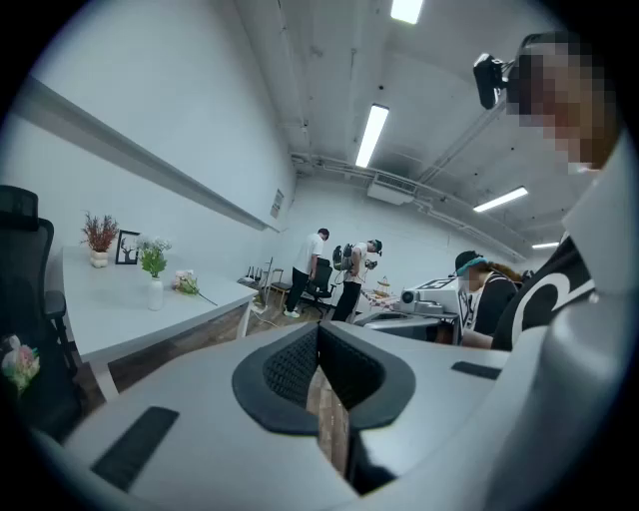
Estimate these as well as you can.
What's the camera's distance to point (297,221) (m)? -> 3.525m
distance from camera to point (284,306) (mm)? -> 2729mm
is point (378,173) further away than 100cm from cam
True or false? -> True
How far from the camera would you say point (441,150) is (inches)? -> 69.6in
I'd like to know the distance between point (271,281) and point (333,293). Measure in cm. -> 142.9cm
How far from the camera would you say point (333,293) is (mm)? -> 3374mm
